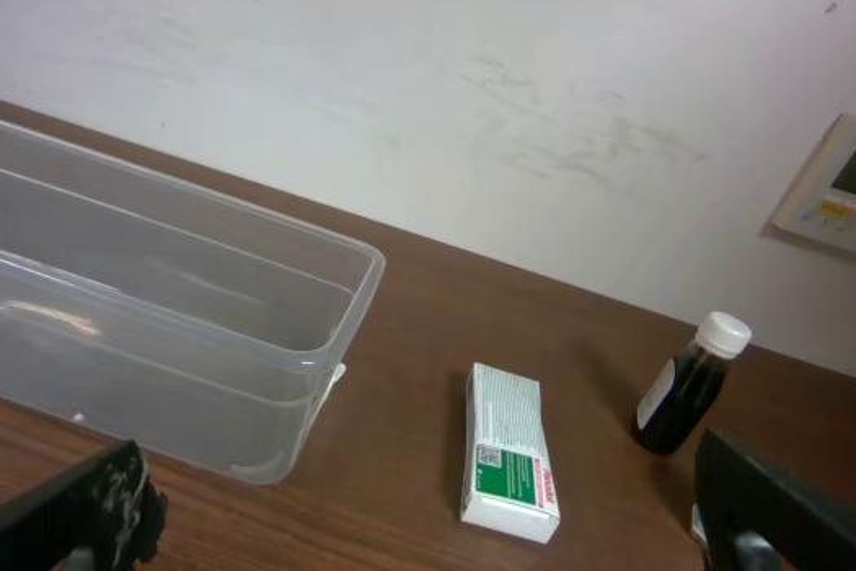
* **the box at (511, 504) vertical misalignment, end effector frame:** 162 mm down
* **sideways move to the box at (511, 504):** 60 mm to the right
* **sideways move to the container at (137, 304):** 119 mm to the left
* **fingers to the container at (137, 304) forward along the approach axis:** 138 mm
* **forward distance from the fingertips along the gripper's pointing direction to the box at (511, 504):** 138 mm
